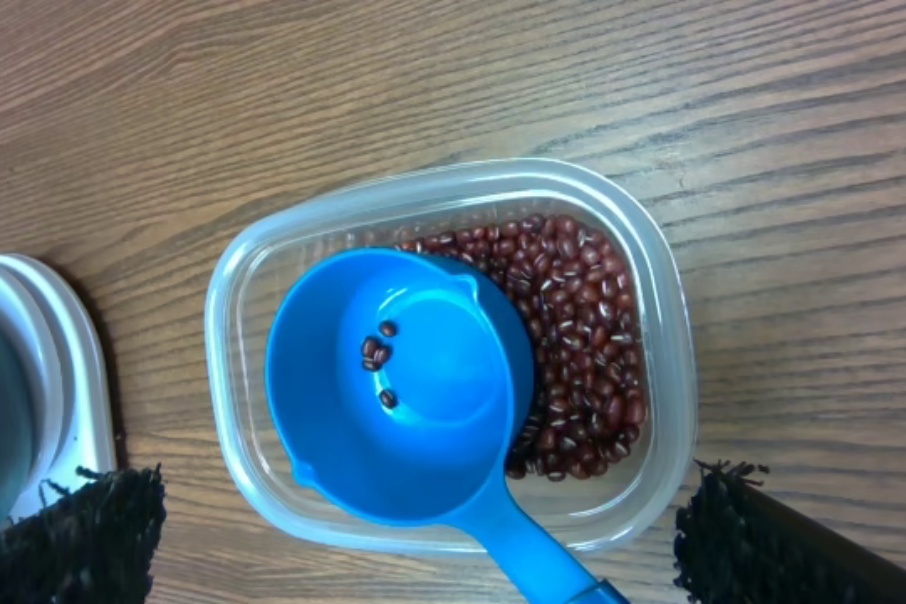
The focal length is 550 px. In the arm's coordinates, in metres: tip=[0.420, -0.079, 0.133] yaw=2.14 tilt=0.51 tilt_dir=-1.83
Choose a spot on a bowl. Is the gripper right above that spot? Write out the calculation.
Bowl: pixel (598, 510)
Going straight down, the gripper lands at: (513, 409)
Error right in the picture ~ 0.024 m
Error up in the picture ~ -0.030 m
Picture right, in the arm's axes = (cos(yaw), sin(yaw)) = (cos(2.14), sin(2.14)) = (-0.539, 0.842)
Picture up, in the arm's axes = (-sin(yaw), cos(yaw)) = (-0.842, -0.539)
Move = error right * picture right + error up * picture up = 0.024 * (-0.539, 0.842) + (-0.030) * (-0.842, -0.539) = (0.012, 0.036) m
New position = tip + move = (0.420, -0.079) + (0.012, 0.036) = (0.432, -0.043) m
Distance to move = sqrt(0.012**2 + 0.036**2) = 0.038 m
Lined up (within 0.02 m)? 0.038 >= 0.02, so no
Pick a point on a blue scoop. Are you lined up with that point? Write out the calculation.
Blue scoop: pixel (405, 462)
Going straight down, the gripper lands at: (513, 409)
Error right in the picture ~ -0.044 m
Error up in the picture ~ -0.030 m
Picture right, in the arm's axes = (cos(yaw), sin(yaw)) = (cos(2.14), sin(2.14)) = (-0.539, 0.842)
Picture up, in the arm's axes = (-sin(yaw), cos(yaw)) = (-0.842, -0.539)
Move = error right * picture right + error up * picture up = -0.044 * (-0.539, 0.842) + (-0.030) * (-0.842, -0.539) = (0.049, -0.021) m
New position = tip + move = (0.420, -0.079) + (0.049, -0.021) = (0.469, -0.100) m
Distance to move = sqrt(0.049**2 + (-0.021)**2) = 0.053 m
Lined up (within 0.02 m)? 0.053 >= 0.02, so no
